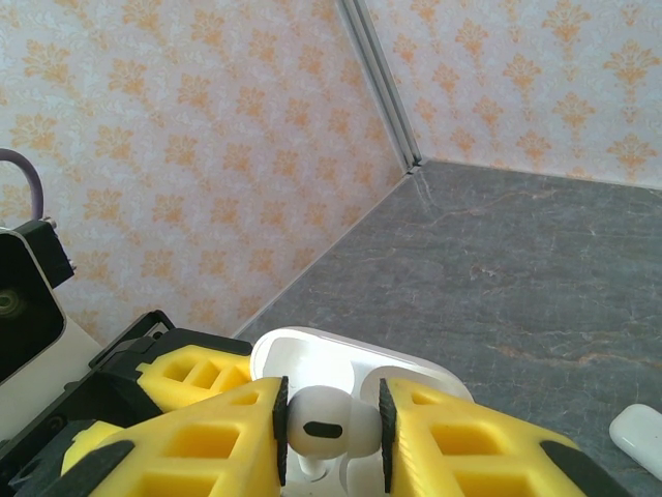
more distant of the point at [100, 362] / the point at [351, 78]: point at [351, 78]
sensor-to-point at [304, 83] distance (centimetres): 73.6
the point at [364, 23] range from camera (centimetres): 74.6
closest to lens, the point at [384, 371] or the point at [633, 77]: point at [384, 371]
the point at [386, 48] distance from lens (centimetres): 76.9
